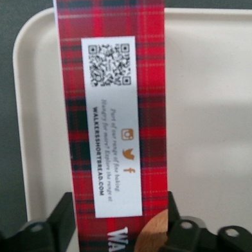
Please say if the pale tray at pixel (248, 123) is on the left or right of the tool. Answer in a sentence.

The side of the gripper that the pale tray at pixel (248, 123) is on is the right.

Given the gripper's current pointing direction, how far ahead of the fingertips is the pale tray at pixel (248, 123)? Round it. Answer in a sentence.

The axial distance from the jaws to the pale tray at pixel (248, 123) is 3 cm.

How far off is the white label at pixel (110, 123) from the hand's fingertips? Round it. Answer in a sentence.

The distance separating the white label at pixel (110, 123) from the fingertips is 8 cm.

